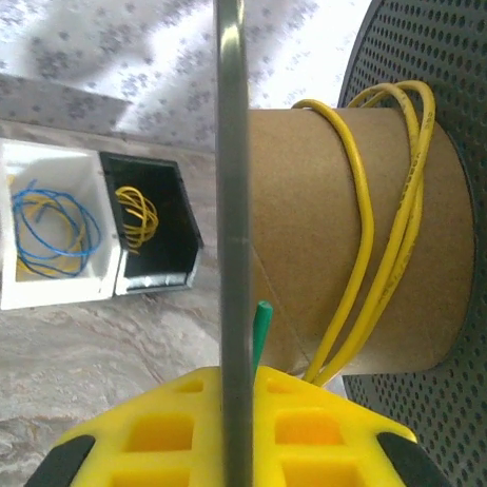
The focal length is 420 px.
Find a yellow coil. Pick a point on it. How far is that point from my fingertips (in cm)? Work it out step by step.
Where the fingertips would meet: pixel (232, 390), depth ≈ 9.3 cm
Yellow coil: pixel (137, 208), depth ≈ 58.1 cm
Forward = object depth - fingertip depth = 58.1 - 9.3 = 48.8 cm
Right of the fingertips ≈ -12.6 cm
Down from the fingertips ≈ -7.2 cm
Distance = √(forward² + right² + down²) = √(48.8² + (-12.6)² + (-7.2)²) = 50.9 cm
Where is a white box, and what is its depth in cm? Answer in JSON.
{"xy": [5, 287], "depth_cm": 41.6}
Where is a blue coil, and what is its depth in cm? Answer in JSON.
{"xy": [53, 229], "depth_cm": 52.2}
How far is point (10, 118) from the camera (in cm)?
58.5
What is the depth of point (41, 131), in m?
0.599
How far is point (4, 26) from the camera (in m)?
0.465
